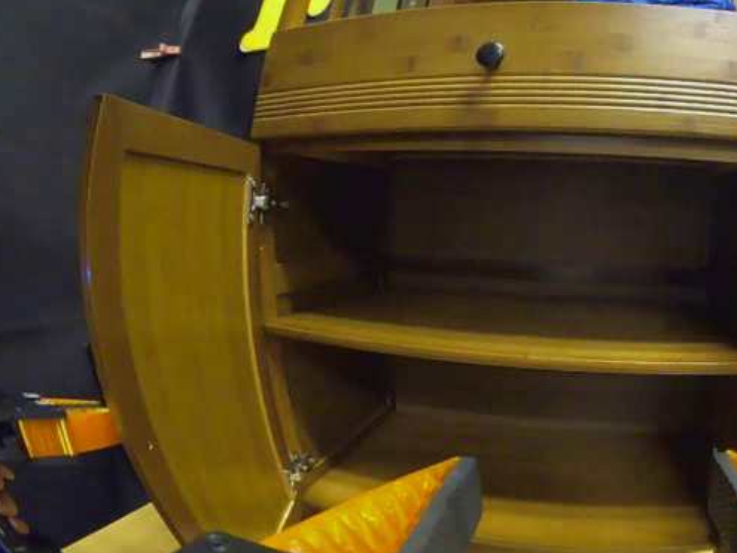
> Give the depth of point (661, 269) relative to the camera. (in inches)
24.6 inches
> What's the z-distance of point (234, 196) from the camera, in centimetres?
45.4 centimetres
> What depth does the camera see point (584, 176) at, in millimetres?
657 millimetres
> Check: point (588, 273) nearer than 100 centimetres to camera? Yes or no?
yes
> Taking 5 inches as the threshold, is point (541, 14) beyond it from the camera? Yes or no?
yes
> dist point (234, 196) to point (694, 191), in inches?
25.1 inches
